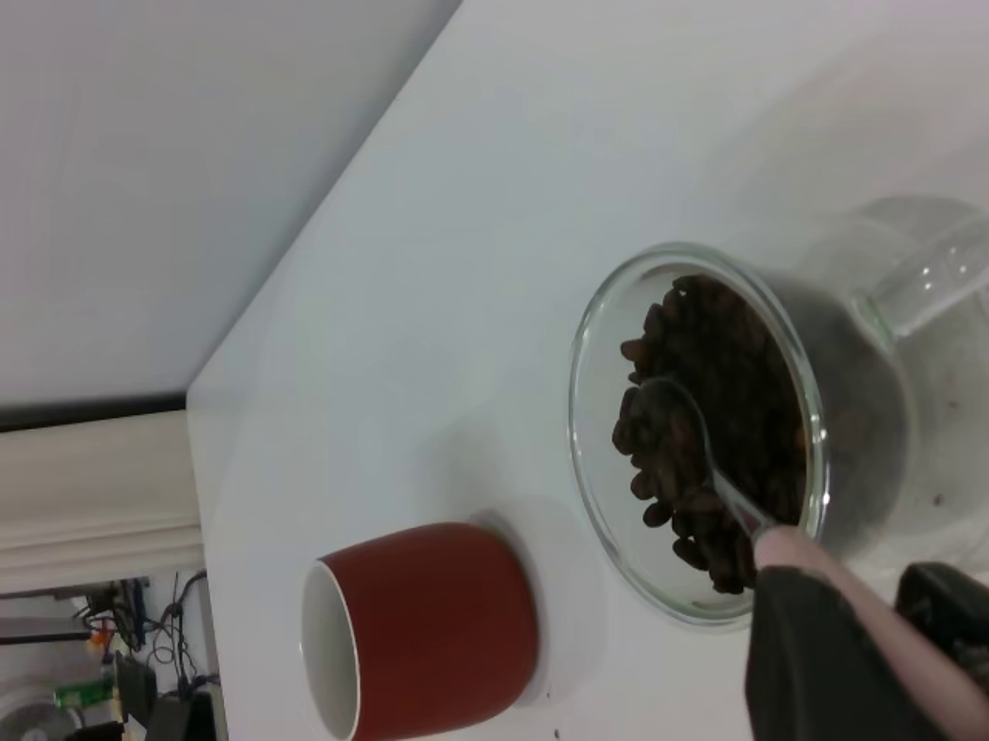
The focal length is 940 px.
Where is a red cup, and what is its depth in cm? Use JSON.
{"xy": [421, 633], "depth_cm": 38.7}
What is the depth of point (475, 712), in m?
0.411
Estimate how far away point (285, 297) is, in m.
0.699
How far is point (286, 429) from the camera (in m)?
0.719
